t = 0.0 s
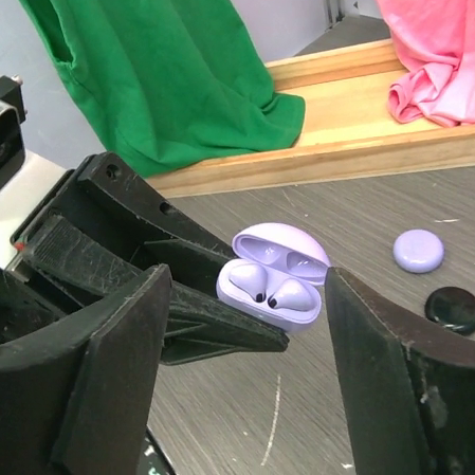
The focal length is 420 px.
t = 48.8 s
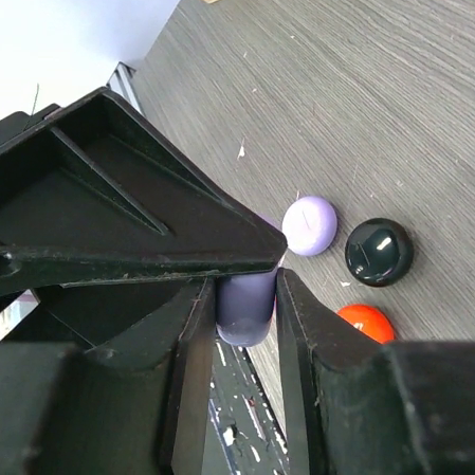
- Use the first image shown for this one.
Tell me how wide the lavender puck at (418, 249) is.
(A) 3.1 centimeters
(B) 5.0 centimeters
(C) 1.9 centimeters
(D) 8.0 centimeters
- (B) 5.0 centimeters
